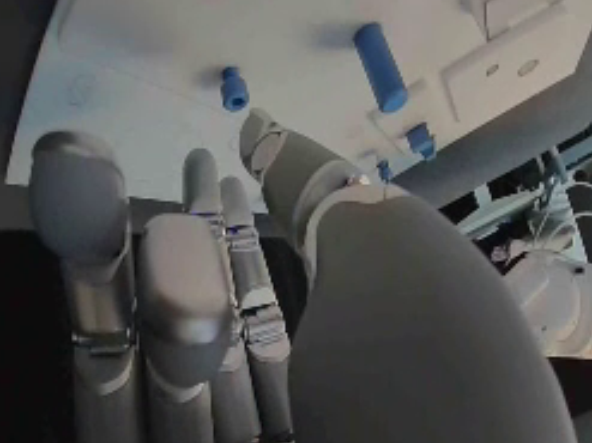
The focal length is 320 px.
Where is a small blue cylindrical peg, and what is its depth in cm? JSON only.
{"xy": [384, 75], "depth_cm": 14.7}
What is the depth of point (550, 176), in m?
1.261
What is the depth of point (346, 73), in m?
0.198
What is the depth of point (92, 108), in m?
0.144
